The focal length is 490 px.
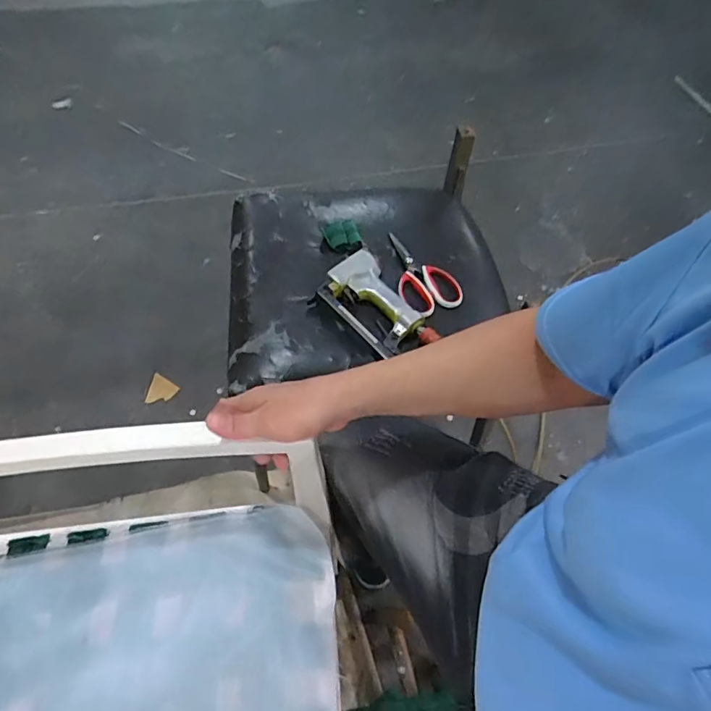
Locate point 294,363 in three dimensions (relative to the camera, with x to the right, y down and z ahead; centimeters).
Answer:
(-9.2, 1.1, 73.1)

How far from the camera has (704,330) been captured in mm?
245

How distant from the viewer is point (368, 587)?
1015 millimetres

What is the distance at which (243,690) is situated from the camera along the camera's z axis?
54.3 cm

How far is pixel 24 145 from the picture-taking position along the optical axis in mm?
1719

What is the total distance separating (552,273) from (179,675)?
1.390 meters

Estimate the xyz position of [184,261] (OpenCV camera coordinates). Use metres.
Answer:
(-0.525, -0.289, 1.496)

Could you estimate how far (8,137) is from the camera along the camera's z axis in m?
1.714

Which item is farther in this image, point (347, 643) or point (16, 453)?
point (347, 643)

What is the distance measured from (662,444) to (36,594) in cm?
67.3

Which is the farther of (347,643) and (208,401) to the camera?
(208,401)

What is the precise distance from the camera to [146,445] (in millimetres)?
490

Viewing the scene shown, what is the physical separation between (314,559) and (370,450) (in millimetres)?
153

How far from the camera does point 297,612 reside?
22.91 inches

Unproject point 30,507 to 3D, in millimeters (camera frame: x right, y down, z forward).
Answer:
(-668, 311, 1003)

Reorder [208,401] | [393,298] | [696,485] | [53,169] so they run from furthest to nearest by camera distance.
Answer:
1. [53,169]
2. [208,401]
3. [393,298]
4. [696,485]

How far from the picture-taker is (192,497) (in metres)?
1.058

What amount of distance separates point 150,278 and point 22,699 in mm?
1151

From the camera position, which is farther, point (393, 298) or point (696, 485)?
point (393, 298)

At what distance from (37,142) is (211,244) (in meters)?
0.833

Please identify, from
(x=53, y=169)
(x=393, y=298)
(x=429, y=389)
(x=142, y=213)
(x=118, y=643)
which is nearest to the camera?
(x=429, y=389)

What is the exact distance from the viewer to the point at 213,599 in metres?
0.583

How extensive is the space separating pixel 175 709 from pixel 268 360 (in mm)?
434
